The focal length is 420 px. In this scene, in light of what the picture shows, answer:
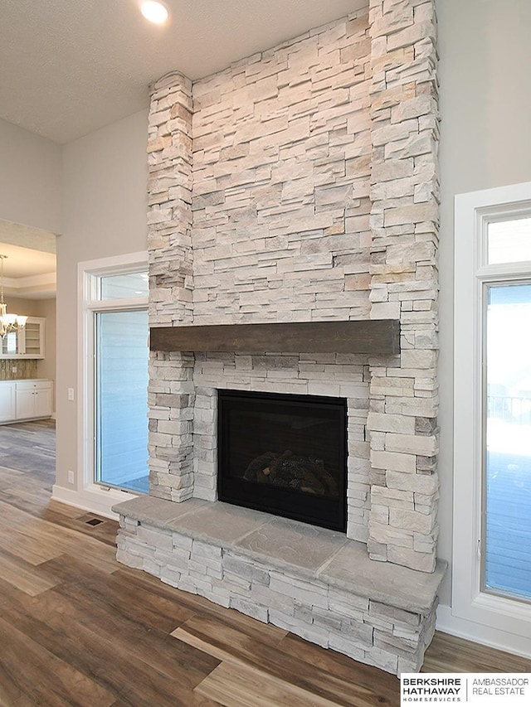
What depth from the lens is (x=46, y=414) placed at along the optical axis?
9.48m

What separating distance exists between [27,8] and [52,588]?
11.5 feet

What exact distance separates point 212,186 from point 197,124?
0.51 m

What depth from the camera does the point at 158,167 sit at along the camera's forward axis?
3182 mm

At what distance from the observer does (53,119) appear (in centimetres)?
372

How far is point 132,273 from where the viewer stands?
3.76 meters

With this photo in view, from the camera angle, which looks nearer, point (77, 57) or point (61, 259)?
point (77, 57)

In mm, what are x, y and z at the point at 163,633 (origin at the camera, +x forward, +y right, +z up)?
(2229, -533, -1471)

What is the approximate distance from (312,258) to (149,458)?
193cm

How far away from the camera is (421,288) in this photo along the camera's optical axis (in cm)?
215

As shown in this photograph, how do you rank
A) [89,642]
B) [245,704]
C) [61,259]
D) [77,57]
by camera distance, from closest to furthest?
[245,704] < [89,642] < [77,57] < [61,259]

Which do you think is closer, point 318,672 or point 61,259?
point 318,672

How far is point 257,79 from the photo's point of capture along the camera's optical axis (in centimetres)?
291

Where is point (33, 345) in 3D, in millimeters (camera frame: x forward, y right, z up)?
(9703, -5296, 189)

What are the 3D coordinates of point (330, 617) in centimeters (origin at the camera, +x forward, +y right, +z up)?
(212, 33, -132)

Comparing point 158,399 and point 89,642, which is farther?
point 158,399

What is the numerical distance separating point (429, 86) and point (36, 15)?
2340mm

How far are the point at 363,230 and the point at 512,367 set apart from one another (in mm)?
1105

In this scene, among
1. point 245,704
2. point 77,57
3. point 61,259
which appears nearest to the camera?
point 245,704

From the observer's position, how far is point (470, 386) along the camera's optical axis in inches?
87.3

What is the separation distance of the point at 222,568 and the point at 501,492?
5.26 ft

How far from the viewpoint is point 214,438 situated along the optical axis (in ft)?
10.4

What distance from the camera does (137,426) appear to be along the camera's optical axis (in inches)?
151
